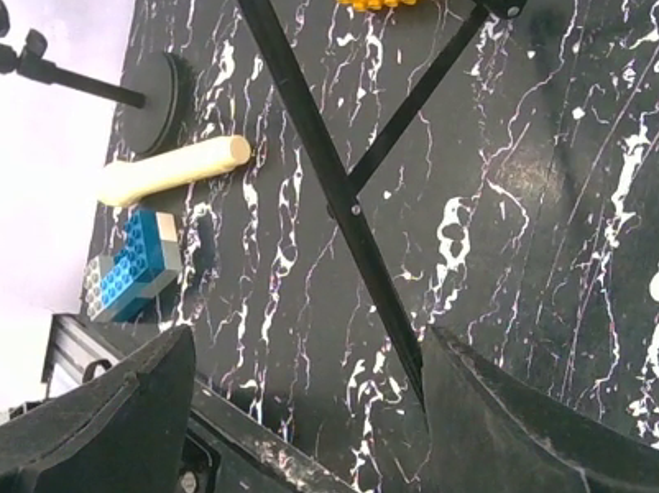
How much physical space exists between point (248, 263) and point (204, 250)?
2.84 inches

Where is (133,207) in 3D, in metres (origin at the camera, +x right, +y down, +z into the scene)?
(-0.219, -0.043, 0.715)

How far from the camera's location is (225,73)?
0.604 meters

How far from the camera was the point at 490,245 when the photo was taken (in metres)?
0.372

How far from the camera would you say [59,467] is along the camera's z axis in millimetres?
72

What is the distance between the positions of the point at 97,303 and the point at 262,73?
29.8 centimetres

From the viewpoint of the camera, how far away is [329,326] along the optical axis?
0.463 meters

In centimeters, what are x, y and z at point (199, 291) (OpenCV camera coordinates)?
(-12.1, 4.2, 59.6)

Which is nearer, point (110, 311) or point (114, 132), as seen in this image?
point (110, 311)

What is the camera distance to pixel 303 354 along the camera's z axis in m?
0.481

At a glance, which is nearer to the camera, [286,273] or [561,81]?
[561,81]

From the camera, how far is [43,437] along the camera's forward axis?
8.2 cm

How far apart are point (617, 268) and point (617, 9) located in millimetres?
134

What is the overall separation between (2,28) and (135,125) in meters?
0.158

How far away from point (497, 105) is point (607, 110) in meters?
0.067

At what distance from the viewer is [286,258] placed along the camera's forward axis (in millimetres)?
507

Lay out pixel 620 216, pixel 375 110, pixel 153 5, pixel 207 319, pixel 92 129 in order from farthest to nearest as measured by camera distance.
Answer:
pixel 92 129 → pixel 153 5 → pixel 207 319 → pixel 375 110 → pixel 620 216

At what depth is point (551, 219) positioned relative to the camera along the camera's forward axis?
0.347 meters

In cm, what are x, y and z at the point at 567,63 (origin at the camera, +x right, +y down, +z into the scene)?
(12.8, -9.9, 35.0)

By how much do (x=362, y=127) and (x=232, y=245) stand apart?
0.172 m

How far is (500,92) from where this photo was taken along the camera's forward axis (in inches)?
14.96

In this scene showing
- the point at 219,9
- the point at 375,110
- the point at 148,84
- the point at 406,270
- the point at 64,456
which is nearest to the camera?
the point at 64,456

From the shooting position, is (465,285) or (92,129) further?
(92,129)
